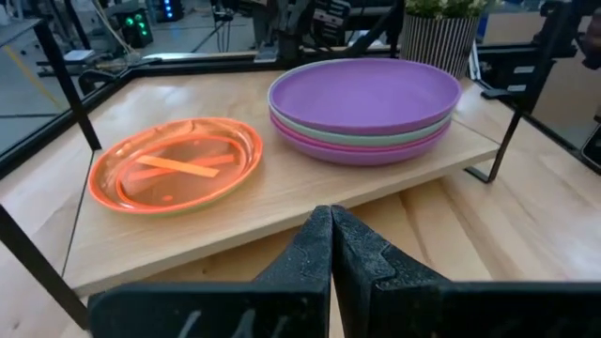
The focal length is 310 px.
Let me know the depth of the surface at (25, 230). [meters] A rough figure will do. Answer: 0.31 meters
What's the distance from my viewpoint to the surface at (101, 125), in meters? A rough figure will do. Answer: 0.51 meters
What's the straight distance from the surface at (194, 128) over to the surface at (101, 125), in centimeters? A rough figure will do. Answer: 27 centimeters
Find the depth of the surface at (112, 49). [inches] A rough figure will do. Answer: 152 inches
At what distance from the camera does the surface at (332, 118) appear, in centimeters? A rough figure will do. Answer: 34 centimeters
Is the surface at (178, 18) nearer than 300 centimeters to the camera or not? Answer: No
